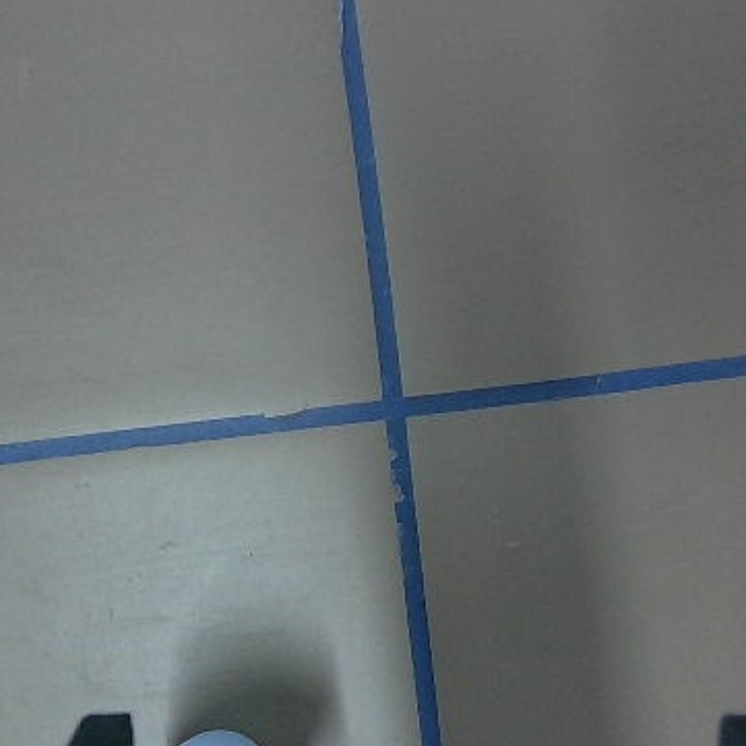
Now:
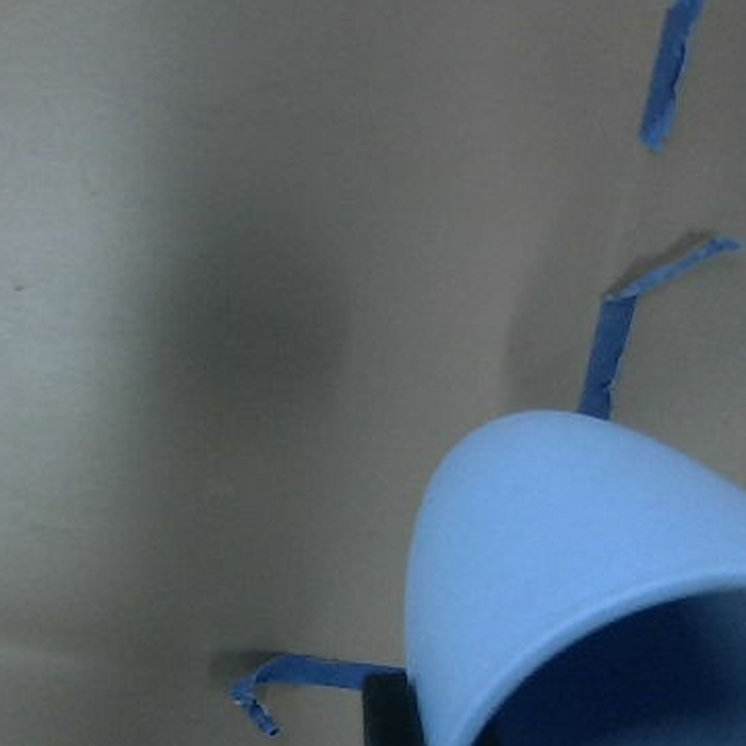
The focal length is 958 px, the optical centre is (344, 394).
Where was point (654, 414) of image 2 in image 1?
out of view
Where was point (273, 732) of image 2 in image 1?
out of view
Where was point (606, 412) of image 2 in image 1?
out of view
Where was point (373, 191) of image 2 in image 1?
[744, 539]
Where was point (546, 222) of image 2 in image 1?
out of view
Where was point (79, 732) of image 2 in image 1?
out of view
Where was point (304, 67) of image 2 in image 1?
[691, 484]
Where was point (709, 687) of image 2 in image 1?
out of view
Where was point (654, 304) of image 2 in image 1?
out of view
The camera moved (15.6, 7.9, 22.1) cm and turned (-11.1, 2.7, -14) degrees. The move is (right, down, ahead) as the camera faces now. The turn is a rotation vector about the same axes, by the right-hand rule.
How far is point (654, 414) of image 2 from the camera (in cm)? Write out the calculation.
Match in image 1: out of view, so can't triangulate
Estimated depth ≈ 28.7 cm
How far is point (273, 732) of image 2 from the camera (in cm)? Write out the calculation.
Match in image 1: out of view, so can't triangulate
Estimated depth ≈ 31.1 cm
